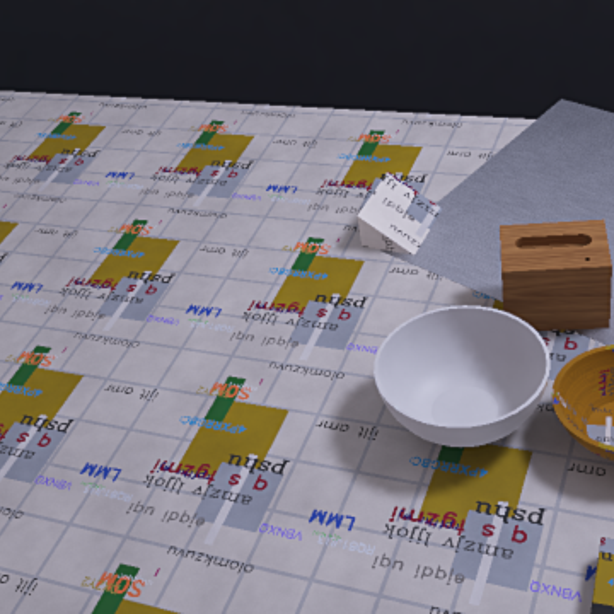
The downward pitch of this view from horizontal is 40°.
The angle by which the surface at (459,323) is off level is 75°.
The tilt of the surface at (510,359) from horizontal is 56°.
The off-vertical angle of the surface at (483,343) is 31°.
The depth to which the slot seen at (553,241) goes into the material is 11 mm.
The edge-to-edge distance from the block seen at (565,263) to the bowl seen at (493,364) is 36 mm.
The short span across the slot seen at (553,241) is 19 mm.
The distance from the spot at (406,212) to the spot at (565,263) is 241 mm.
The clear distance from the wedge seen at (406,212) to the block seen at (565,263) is 106 mm.
